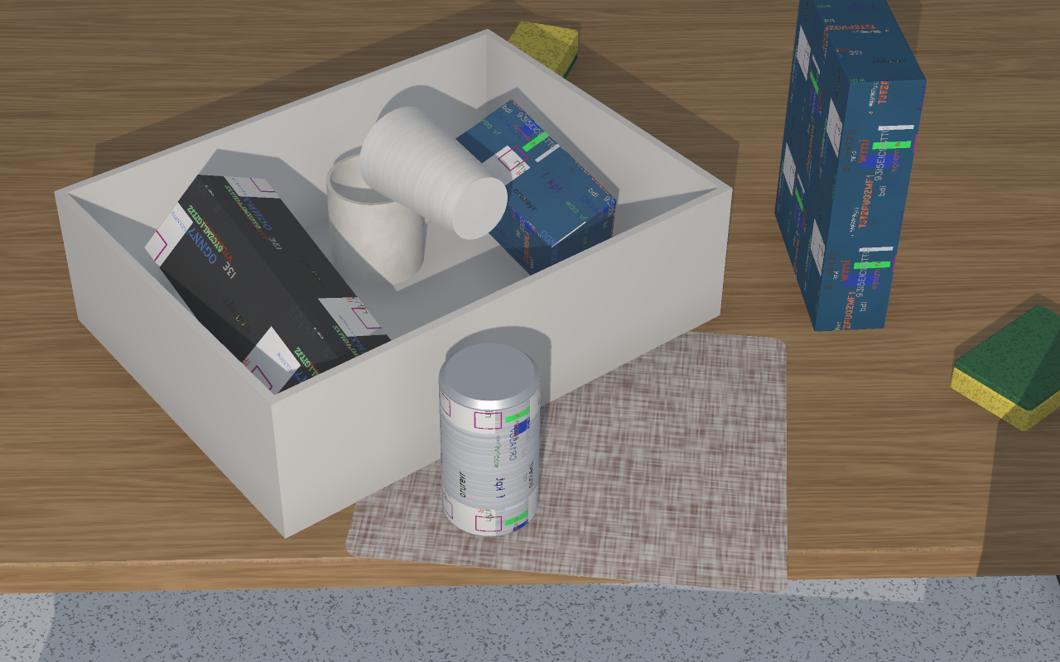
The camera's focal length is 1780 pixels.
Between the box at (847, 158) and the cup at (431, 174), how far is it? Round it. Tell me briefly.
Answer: Around 1 foot.
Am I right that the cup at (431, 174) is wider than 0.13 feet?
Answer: yes
